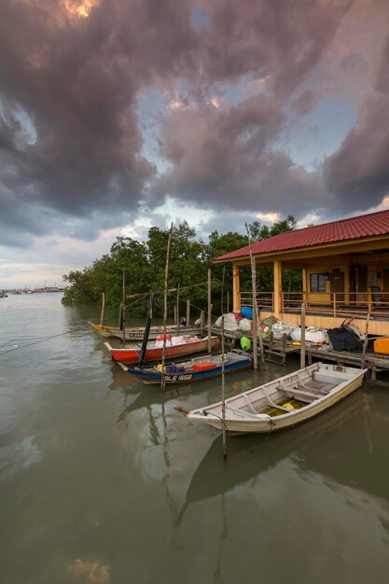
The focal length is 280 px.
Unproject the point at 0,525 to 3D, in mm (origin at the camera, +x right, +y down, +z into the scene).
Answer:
(-3331, 4011, 4801)

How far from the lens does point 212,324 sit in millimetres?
21188

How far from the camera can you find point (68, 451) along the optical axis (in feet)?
22.8

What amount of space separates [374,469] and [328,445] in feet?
3.51

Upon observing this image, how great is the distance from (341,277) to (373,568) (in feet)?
53.1

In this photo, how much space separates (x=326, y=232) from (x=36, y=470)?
16078 mm

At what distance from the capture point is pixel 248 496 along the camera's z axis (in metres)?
5.30

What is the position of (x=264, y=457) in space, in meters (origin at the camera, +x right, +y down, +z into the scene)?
(1.62, 3.83, 6.47)

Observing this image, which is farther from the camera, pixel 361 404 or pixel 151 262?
pixel 151 262

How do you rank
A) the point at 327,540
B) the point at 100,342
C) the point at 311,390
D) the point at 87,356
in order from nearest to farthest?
the point at 327,540 < the point at 311,390 < the point at 87,356 < the point at 100,342

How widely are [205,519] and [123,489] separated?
5.82ft

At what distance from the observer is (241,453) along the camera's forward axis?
661cm

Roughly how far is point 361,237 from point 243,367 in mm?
7543

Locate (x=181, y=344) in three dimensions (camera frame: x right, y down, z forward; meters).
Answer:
(-0.72, 2.90, 15.38)

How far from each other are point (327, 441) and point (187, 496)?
390 cm

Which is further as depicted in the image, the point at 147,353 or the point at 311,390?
the point at 147,353

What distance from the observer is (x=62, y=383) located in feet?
39.2

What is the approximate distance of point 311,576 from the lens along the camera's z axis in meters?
3.83

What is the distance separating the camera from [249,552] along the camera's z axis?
13.8 feet

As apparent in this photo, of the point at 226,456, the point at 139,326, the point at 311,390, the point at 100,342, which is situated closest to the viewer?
the point at 226,456

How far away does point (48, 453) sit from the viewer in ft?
22.6

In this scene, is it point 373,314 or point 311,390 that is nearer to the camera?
point 311,390

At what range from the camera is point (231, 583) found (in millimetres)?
3777
